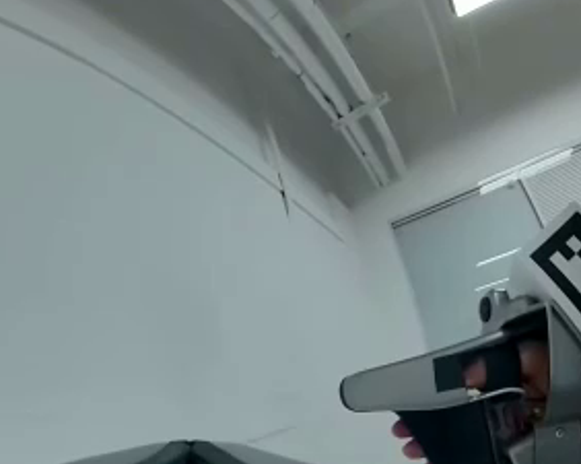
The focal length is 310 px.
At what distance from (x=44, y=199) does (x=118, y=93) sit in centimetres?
52.0

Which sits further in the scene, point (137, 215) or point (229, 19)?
point (229, 19)

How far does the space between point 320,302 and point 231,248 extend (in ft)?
2.174

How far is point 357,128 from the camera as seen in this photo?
7.277ft

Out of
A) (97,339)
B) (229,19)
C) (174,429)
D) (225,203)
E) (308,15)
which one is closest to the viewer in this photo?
(97,339)

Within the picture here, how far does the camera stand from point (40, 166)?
1.728 ft

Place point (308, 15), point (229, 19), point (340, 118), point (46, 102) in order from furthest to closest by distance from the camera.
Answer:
point (229, 19) > point (340, 118) > point (308, 15) > point (46, 102)

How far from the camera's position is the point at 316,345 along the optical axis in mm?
1310

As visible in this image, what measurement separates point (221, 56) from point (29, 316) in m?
1.986

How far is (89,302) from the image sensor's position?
0.508 m

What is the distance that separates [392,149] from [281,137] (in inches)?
36.24

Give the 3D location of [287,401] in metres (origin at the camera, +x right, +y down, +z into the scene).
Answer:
(0.014, 0.558, 0.961)

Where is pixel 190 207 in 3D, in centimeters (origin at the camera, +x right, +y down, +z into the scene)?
(-30.3, -8.3, 93.7)

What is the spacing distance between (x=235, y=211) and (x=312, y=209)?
2.958 ft

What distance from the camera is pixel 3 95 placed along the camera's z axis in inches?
19.70

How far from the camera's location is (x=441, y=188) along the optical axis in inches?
104.44

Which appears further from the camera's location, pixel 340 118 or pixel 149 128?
pixel 340 118

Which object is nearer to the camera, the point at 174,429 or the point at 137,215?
the point at 174,429

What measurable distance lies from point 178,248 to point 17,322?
1.555ft

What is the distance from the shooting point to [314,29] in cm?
154.2

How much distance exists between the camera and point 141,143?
2.812ft

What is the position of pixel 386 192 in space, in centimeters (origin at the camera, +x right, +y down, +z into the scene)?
(84.0, -34.8, 286.5)

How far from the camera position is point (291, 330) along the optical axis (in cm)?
117.2
